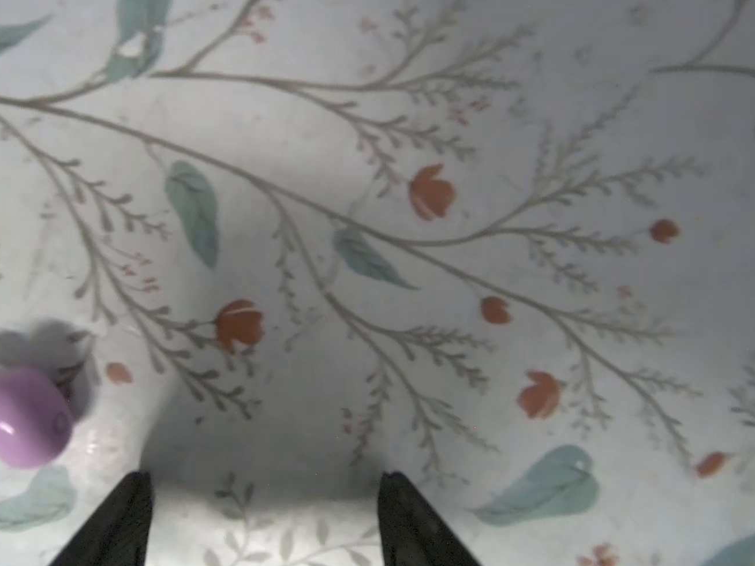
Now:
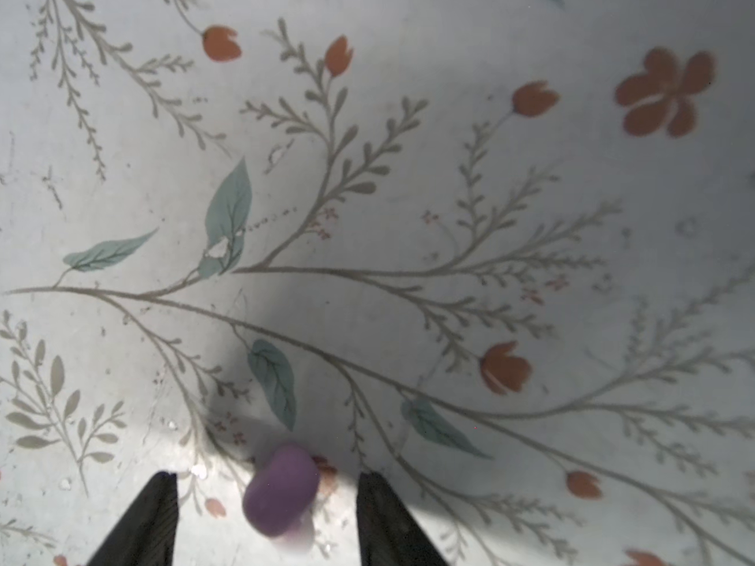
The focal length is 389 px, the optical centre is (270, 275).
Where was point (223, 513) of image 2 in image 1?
[127, 380]
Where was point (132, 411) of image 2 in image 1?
[10, 256]
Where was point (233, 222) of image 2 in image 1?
[151, 14]
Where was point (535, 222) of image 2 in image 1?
[464, 40]
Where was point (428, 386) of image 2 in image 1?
[359, 214]
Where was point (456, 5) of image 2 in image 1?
out of view
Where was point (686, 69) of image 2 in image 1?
out of view
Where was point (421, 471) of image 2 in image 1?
[350, 308]
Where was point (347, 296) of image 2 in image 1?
[280, 111]
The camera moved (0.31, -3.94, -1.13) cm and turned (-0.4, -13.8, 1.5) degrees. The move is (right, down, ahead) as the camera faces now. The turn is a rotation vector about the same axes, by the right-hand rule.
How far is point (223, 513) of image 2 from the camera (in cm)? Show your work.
Match in image 1: (127, 380)
Lens distortion: small, but non-square pixels can throw off triangulation
Depth by eye ≈ 10.9 cm
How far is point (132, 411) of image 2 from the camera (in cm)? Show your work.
Match in image 1: (10, 256)
Lens distortion: small, but non-square pixels can throw off triangulation
Depth by eye ≈ 11.0 cm
